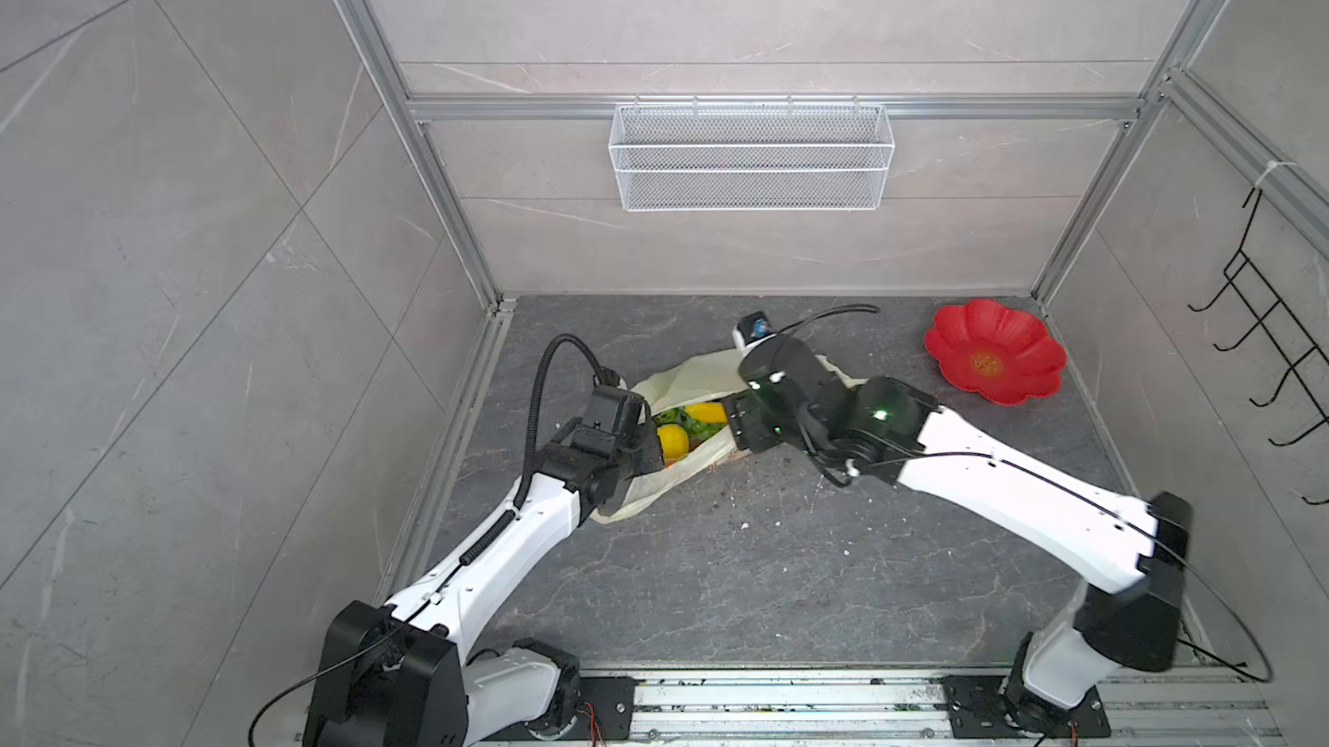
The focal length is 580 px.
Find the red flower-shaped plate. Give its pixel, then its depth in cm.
(989, 348), 114.5 cm
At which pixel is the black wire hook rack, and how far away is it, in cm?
(1294, 351), 72.2 cm
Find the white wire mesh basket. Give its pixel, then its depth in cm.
(658, 166), 95.5 cm
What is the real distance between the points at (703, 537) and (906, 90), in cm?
78.0
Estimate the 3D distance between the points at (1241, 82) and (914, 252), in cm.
54.4
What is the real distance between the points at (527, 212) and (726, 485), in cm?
64.0
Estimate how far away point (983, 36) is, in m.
0.872
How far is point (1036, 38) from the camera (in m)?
0.873
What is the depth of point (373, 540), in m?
0.897
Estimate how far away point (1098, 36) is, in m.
0.875
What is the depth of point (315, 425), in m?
0.770
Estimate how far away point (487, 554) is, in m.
0.485
